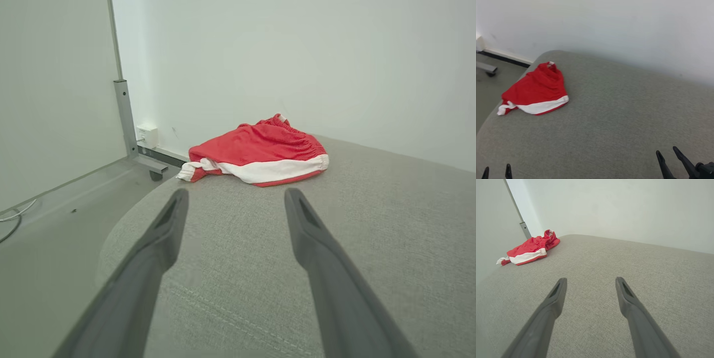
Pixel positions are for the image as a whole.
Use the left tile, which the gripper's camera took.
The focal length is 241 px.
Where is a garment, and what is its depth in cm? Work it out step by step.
Pixel: (257, 149)
Edge pixels: (179, 178), (316, 139)
Apparent size = sqrt((316 - 179)^2 + (178 - 139)^2) = 142 px
Actual size ≈ 22.9 cm
Distance = focal length * actual size / apparent size = 241 * 22.9 / 142 = 38.9 cm
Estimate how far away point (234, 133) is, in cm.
43.9
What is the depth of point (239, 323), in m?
0.226
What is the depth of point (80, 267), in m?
0.620
